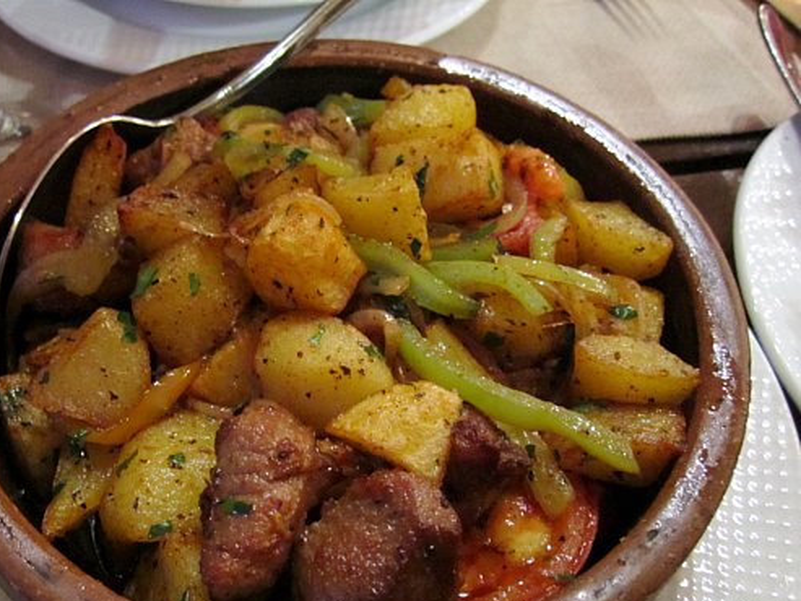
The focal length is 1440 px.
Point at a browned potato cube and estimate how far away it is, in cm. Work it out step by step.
Location: (642, 436)
Edges: (558, 457), (684, 431)
Apparent size = √((684 − 558)² + (457 − 431)²) = 129 px
Physical size ≈ 3.1 cm
Depth = focal length × physical size / apparent size = 1440 × 3.1 / 129 = 34.6 cm
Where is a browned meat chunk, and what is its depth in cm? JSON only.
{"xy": [257, 499], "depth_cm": 31.7}
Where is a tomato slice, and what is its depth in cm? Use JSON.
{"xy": [519, 577], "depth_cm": 33.0}
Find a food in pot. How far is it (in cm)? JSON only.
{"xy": [337, 371], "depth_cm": 33.8}
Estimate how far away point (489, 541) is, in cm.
33.7
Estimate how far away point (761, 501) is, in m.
0.375
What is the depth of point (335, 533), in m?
0.318
